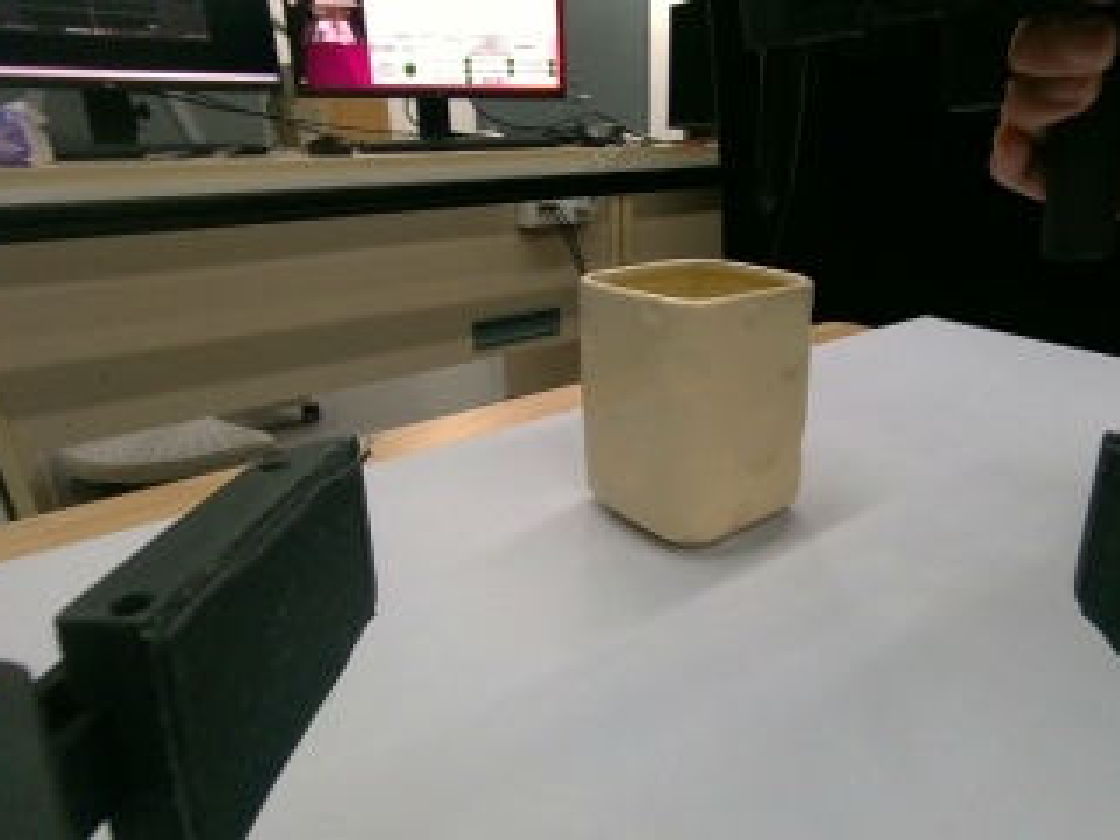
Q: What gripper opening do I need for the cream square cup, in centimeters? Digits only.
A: 9.7
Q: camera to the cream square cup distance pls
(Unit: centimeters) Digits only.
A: 28.3
